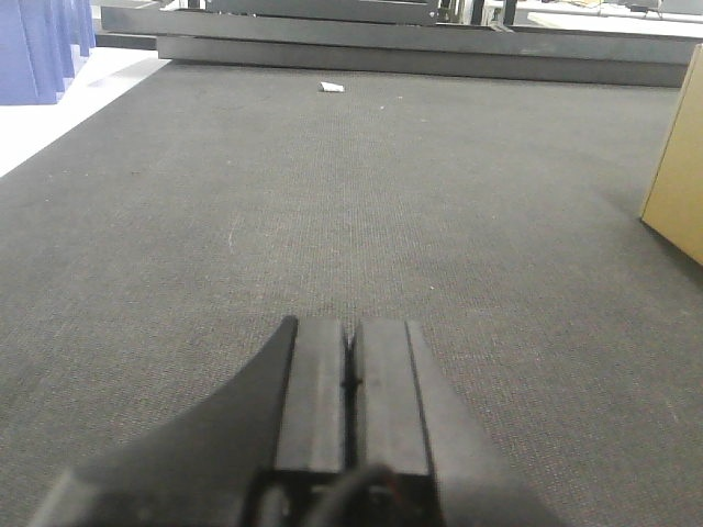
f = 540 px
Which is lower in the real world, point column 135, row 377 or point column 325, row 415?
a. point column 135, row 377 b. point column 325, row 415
a
